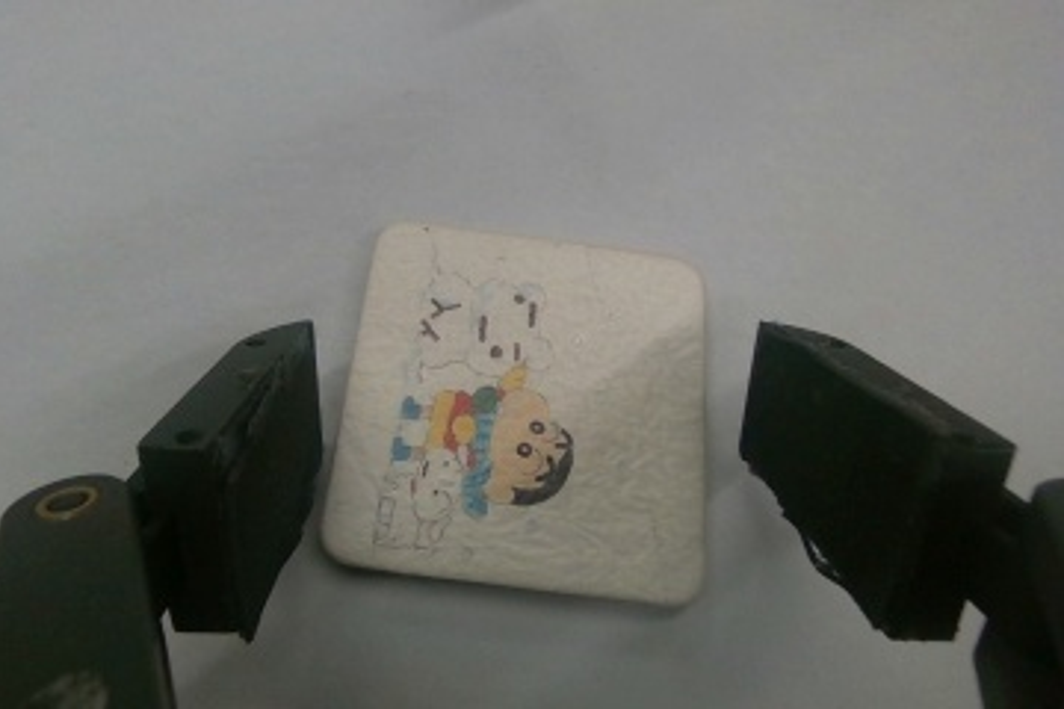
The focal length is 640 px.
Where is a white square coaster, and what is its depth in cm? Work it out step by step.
Pixel: (515, 471)
Edges: (349, 391), (701, 435)
Apparent span = √((701 - 349)² + (435 - 391)²) = 355 px
Real span ≈ 5.6 cm
Depth = focal length × real span / apparent span = 640 × 5.6 / 355 = 10.1 cm
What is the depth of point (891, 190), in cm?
12.5
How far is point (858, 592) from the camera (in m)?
0.070
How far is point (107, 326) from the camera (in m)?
0.111
